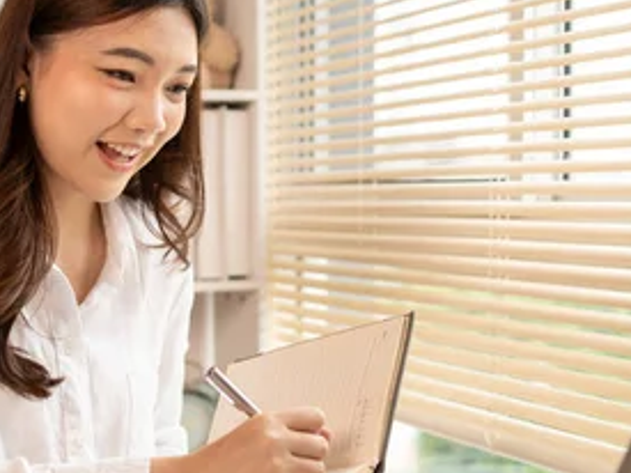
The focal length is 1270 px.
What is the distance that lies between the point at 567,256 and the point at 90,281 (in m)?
0.62

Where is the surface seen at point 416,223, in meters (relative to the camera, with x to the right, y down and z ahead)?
(0.16, -0.02, 2.04)

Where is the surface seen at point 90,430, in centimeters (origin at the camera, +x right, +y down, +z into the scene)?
(-28, 24, 158)

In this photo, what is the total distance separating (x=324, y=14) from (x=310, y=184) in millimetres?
355

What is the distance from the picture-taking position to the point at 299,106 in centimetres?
252

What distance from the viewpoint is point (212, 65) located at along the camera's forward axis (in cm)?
259

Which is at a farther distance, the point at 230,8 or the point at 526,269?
the point at 230,8

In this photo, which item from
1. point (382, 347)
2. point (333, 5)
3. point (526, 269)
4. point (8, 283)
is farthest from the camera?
point (333, 5)

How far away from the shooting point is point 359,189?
87.7 inches

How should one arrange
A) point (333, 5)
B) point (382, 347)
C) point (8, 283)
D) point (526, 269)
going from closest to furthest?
point (382, 347)
point (8, 283)
point (526, 269)
point (333, 5)

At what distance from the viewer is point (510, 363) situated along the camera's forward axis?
5.84 feet

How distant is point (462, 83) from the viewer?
2005 millimetres

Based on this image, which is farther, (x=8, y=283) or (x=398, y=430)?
(x=398, y=430)

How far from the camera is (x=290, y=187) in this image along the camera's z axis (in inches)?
101

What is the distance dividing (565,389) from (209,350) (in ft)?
3.96

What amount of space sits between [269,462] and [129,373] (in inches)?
21.4

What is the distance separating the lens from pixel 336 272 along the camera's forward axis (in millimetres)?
2305

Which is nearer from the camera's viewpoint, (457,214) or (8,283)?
(8,283)

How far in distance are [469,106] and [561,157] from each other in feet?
0.76

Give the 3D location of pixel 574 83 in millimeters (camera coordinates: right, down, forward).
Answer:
(328, -193, 1609)

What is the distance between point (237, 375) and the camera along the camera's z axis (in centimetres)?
138

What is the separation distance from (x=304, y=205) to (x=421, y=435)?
51cm

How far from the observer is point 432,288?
2.01 metres
